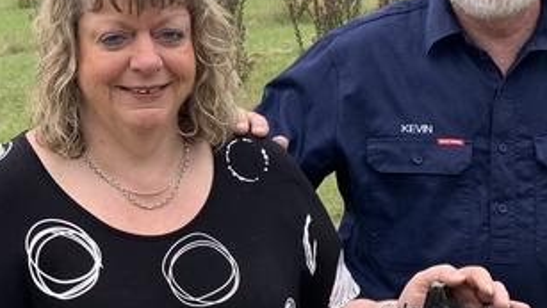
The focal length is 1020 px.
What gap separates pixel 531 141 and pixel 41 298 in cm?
95

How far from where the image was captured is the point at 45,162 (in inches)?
61.0

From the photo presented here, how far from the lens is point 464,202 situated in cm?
193

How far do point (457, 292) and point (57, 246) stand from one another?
1.86 feet

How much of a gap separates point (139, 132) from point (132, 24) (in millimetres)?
171

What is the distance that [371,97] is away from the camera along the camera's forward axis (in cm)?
197

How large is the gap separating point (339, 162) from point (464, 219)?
0.26 metres

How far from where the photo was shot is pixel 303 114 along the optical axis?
2.01 meters

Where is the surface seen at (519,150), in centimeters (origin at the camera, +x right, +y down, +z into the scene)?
(45, -1, 192)

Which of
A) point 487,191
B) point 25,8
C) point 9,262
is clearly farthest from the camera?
point 25,8

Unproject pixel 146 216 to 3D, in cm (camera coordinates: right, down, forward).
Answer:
(-19, 10, 156)

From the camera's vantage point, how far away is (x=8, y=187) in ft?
4.91

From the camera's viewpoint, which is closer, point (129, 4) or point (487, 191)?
point (129, 4)

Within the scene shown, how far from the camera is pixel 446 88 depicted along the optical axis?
6.41ft

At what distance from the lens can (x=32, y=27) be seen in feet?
5.33

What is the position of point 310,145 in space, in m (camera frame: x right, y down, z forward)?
(0.07, -0.02, 1.99)

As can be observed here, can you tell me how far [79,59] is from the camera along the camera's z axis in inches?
61.4

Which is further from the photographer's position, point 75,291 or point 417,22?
point 417,22

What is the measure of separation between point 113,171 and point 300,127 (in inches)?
20.6

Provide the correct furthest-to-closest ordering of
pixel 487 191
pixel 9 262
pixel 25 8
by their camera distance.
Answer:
pixel 25 8, pixel 487 191, pixel 9 262

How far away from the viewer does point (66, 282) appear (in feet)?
4.81

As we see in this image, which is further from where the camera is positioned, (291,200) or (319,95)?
(319,95)

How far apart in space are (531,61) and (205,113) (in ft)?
2.17
